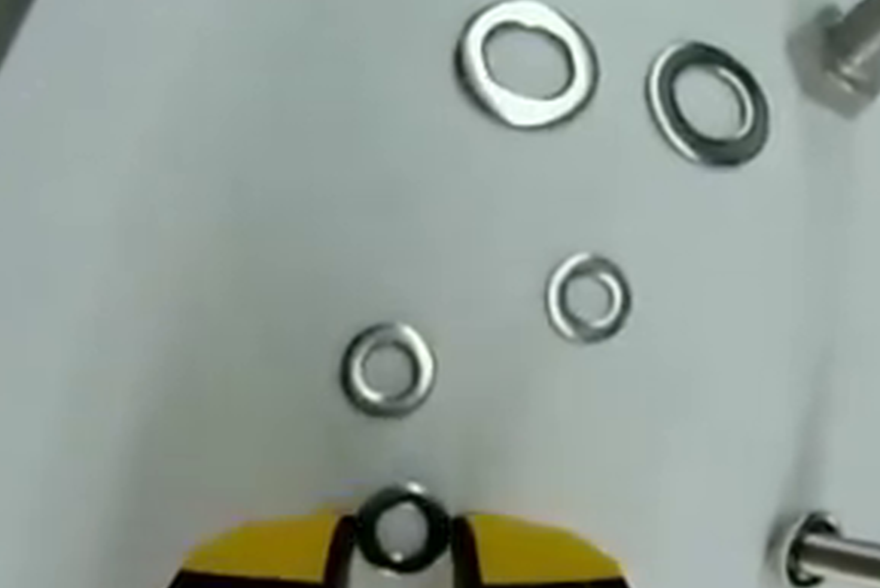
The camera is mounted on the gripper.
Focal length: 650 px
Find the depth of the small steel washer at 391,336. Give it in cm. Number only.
13.3
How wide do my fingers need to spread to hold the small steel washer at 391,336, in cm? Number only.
1.9
